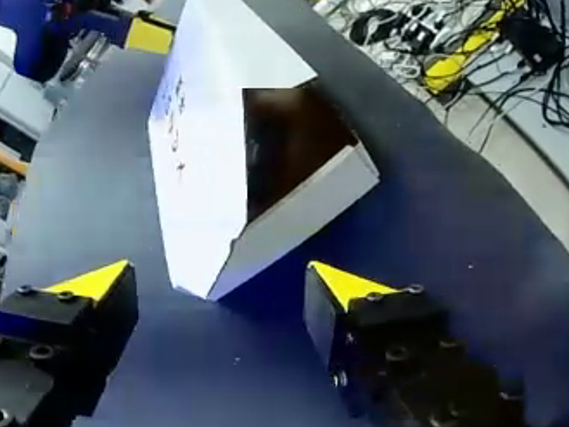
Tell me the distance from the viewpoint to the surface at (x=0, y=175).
approximately 2.707 m
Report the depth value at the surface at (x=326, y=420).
approximately 0.177 m
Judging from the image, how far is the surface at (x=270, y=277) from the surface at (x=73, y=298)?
approximately 0.163 m
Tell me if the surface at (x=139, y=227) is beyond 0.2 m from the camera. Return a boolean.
true
